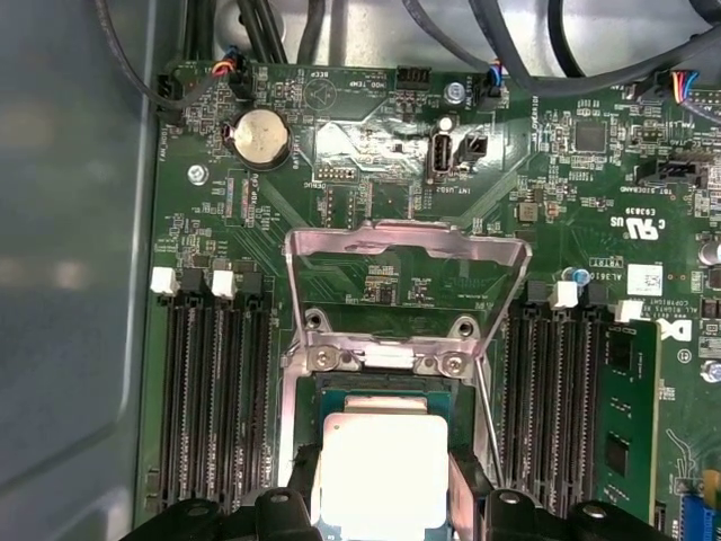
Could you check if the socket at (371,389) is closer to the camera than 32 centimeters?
yes
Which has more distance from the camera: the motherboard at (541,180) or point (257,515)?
the motherboard at (541,180)
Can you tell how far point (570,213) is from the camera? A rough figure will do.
17 centimeters
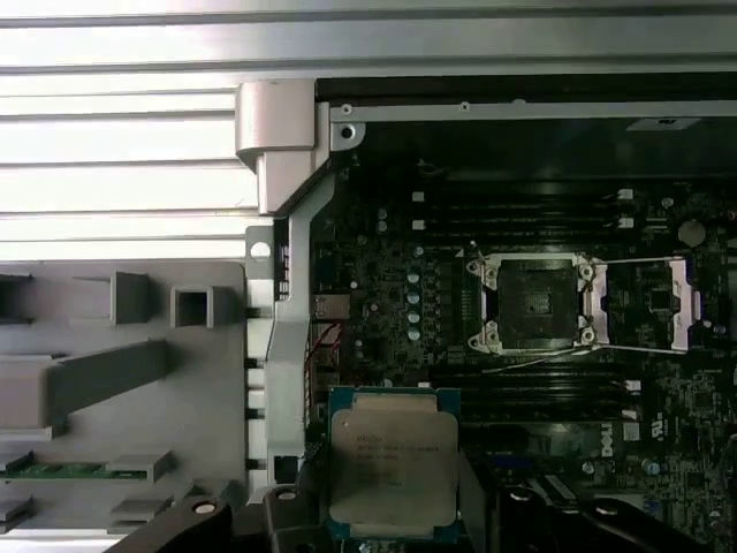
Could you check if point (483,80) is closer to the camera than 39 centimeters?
yes
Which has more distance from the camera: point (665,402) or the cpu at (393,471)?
point (665,402)
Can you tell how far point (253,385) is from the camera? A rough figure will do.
36 centimeters
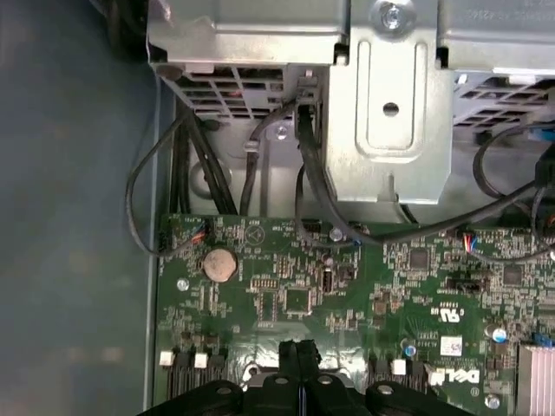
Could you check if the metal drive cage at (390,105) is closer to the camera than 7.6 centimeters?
no
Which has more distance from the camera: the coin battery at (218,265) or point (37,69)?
the coin battery at (218,265)
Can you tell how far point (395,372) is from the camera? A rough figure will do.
19 centimeters
